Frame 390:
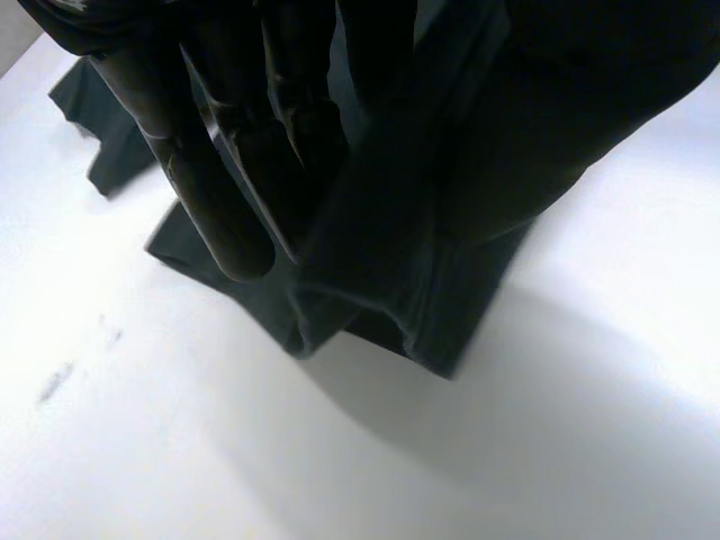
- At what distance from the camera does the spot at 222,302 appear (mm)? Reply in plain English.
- From the viewpoint of this photo, the spot at 222,302 is 376 millimeters away.
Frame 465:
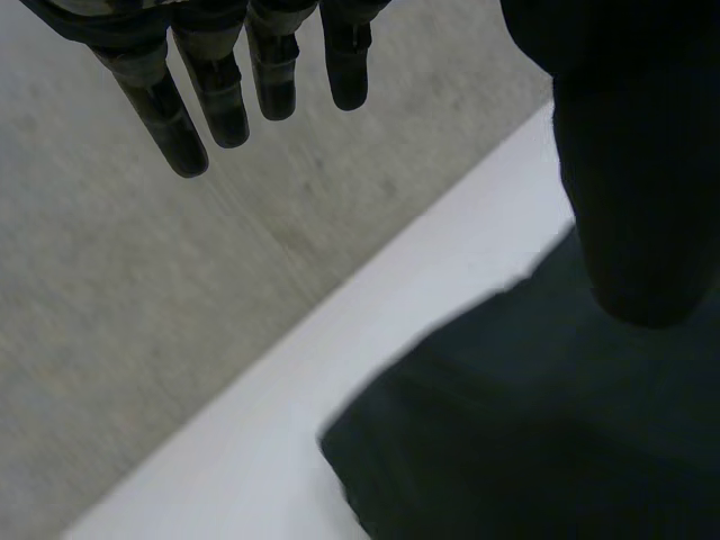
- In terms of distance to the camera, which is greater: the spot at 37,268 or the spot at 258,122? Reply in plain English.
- Between the spot at 258,122 and the spot at 37,268, the one that lies farther from the camera is the spot at 258,122.
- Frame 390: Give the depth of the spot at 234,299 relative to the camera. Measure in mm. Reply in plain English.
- The spot at 234,299 lies at roughly 373 millimeters from the camera.
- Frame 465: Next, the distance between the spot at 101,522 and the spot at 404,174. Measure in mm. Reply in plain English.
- Measured point to point, the spot at 101,522 and the spot at 404,174 are 623 millimeters apart.
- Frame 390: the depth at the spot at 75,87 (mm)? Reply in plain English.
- The spot at 75,87 has a depth from the camera of 493 millimeters.
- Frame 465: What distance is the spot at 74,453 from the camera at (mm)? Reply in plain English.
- The distance between the camera and the spot at 74,453 comes out to 537 millimeters.
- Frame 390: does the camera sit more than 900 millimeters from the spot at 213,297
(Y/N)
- N
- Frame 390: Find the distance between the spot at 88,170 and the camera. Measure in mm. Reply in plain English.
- The camera sees the spot at 88,170 at a depth of 471 millimeters.
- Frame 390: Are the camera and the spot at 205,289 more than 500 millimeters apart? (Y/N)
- N
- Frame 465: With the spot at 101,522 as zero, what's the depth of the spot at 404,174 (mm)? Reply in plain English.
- The range offset of the spot at 404,174 beyond the spot at 101,522 is 216 millimeters.
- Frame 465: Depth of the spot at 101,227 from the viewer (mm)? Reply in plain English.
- Along the camera's viewing axis, the spot at 101,227 is 542 millimeters out.
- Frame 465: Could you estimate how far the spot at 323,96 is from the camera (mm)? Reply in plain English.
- The spot at 323,96 appears at a camera distance of 659 millimeters.
